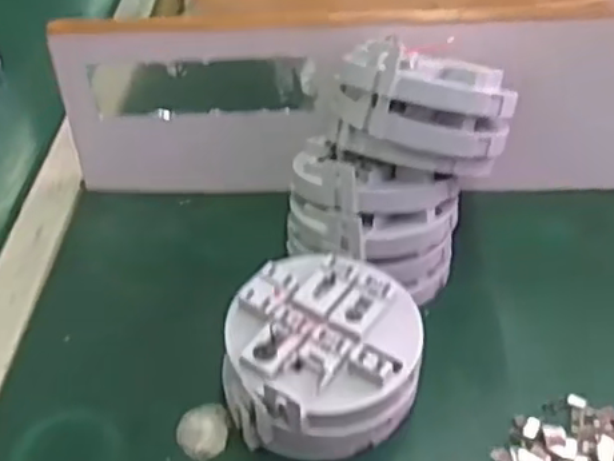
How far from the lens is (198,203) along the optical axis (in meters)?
0.587

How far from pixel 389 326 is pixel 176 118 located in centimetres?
23.7

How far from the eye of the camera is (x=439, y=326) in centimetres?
49.7

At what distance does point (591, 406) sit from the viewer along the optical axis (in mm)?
446

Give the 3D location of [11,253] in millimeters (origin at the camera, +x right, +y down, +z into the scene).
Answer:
(-208, 16, 550)

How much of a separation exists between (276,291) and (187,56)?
191mm

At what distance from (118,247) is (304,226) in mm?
148

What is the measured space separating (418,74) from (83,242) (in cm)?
27.2

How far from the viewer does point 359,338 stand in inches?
16.54

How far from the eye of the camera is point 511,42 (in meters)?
0.511

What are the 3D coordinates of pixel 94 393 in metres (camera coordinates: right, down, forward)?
(-0.127, 0.097, 0.467)

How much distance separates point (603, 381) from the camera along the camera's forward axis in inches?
18.11

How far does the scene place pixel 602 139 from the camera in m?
0.559

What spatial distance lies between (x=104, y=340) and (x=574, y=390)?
28.1cm

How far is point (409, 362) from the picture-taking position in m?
0.416

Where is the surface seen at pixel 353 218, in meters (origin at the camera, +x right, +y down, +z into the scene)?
(0.026, -0.007, 0.476)

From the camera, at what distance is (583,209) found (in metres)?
0.569

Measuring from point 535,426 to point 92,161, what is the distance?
1.180 ft
